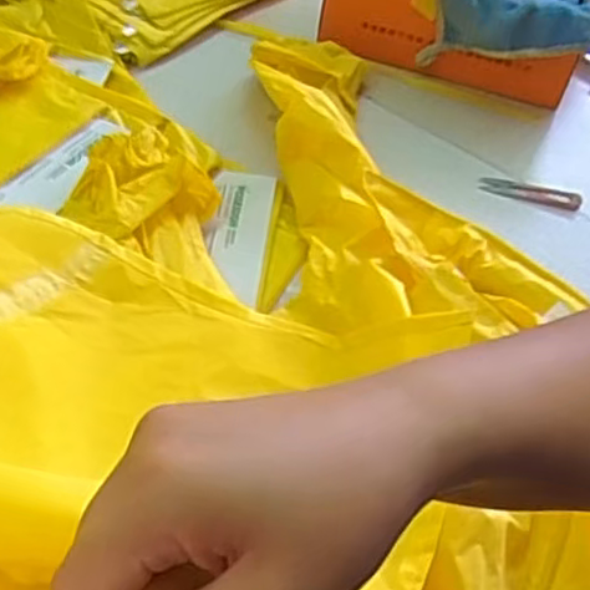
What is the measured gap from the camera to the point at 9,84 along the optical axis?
2.700ft

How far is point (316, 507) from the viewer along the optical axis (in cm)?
23.1

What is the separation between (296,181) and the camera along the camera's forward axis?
80.8 centimetres

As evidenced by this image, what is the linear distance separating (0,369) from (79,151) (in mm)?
310

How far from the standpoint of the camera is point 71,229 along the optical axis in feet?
2.18

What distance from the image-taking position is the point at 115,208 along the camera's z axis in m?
0.69

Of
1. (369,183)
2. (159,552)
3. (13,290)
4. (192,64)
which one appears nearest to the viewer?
(159,552)

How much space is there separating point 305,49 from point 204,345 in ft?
1.68

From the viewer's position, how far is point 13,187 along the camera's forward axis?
2.414ft

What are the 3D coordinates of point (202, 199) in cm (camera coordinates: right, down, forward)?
(-8.5, -8.7, 76.2)

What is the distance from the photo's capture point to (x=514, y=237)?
34.41 inches

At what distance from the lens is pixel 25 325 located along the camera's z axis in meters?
0.56

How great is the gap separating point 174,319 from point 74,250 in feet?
0.32

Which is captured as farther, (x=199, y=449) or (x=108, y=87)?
(x=108, y=87)

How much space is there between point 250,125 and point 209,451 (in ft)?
2.58

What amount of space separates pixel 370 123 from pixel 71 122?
0.34 m

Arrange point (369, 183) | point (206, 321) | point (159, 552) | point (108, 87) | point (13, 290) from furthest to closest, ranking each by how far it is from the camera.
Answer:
point (108, 87) > point (369, 183) > point (206, 321) > point (13, 290) > point (159, 552)

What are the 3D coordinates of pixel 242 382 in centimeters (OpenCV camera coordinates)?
(-3.6, 6.0, 57.7)

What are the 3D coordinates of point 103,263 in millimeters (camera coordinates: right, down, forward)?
(-149, -25, 649)

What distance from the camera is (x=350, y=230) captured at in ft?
2.41

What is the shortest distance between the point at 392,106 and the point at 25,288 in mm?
561

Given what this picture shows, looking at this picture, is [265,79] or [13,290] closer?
[13,290]

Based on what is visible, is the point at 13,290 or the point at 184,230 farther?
the point at 184,230
